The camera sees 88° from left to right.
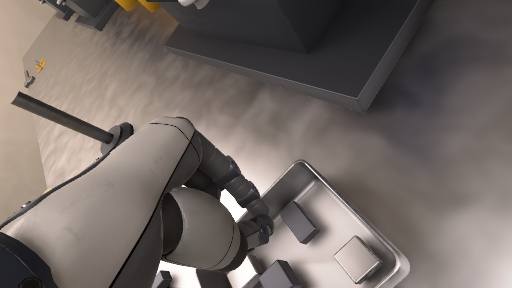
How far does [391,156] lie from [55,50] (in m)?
1.997

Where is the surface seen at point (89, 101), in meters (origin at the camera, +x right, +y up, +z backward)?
(-0.529, 0.135, -0.840)

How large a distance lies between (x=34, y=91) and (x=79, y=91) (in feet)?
2.490

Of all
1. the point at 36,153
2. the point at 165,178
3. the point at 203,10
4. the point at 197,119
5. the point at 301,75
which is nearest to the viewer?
the point at 165,178

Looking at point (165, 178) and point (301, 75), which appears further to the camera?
point (301, 75)

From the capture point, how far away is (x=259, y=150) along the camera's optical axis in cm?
35.4

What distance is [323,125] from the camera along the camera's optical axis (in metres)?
0.313

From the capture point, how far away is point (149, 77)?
65.5 cm

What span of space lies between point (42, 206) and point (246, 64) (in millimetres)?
358

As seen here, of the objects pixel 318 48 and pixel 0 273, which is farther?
pixel 318 48

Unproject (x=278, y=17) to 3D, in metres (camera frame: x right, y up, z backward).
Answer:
(0.025, 0.141, -0.294)

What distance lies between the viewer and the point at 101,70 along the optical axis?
2.971ft

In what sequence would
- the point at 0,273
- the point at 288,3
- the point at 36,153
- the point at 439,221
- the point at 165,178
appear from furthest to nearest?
the point at 36,153 > the point at 288,3 > the point at 439,221 > the point at 165,178 > the point at 0,273

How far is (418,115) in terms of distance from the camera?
25.7 centimetres

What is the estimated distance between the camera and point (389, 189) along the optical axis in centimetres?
24.5

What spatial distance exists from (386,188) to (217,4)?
0.305m

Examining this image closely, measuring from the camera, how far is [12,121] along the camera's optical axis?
2.840 meters

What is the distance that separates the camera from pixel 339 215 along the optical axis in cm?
25.7

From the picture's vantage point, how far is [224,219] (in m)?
0.109

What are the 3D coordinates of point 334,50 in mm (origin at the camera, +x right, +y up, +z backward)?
(93, 110, -312)

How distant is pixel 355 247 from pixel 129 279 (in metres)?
0.201

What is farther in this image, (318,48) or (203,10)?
(203,10)

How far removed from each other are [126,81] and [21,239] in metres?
0.758
